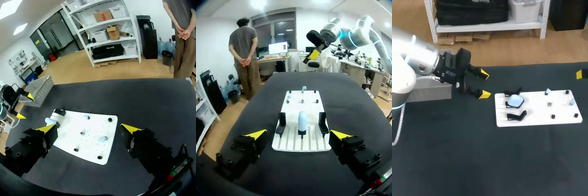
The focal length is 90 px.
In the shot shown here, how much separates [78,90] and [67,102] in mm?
81

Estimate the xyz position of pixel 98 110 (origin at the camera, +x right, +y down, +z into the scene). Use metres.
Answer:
(0.002, 0.047, 0.316)

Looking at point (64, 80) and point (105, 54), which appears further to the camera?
point (64, 80)

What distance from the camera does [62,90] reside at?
488 mm

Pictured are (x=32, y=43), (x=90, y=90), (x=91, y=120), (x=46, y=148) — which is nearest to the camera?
(x=46, y=148)

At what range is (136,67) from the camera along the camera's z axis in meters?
1.567

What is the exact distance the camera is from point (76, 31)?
1363 mm

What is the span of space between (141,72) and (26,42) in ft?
18.991

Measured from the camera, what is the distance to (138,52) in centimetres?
148.6

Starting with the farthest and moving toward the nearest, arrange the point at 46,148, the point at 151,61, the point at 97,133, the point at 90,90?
1. the point at 151,61
2. the point at 90,90
3. the point at 97,133
4. the point at 46,148

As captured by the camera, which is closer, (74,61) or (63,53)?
(74,61)

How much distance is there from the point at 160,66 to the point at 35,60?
5.497 m

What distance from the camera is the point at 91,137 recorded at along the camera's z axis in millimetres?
254

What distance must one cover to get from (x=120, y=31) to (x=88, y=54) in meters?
0.953

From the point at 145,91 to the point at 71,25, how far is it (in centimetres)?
388.1

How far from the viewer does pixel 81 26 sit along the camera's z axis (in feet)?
7.332

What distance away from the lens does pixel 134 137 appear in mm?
69

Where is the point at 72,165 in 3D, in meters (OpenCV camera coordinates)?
(-0.077, 0.219, 0.206)

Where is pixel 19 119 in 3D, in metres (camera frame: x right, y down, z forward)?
(-0.620, 0.184, 0.459)

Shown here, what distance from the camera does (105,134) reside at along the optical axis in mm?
247

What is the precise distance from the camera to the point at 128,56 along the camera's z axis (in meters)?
1.648

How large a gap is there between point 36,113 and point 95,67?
72.49 inches

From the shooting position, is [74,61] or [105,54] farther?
[74,61]
